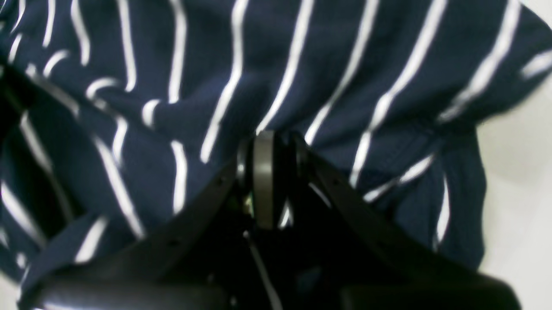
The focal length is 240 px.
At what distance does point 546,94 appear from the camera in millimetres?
142

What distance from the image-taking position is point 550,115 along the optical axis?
0.465 feet

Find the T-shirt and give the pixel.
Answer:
[302,64]

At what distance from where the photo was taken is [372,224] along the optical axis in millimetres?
64

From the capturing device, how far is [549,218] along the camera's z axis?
5.51 inches

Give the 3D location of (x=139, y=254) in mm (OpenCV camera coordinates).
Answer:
(-31, 22, 53)

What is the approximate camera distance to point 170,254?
0.172 feet

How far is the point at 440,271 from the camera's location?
4.9cm

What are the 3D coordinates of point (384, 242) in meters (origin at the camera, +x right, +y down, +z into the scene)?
(0.026, 0.021, 0.057)

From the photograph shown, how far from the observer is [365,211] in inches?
2.70

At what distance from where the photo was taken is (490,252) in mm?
144
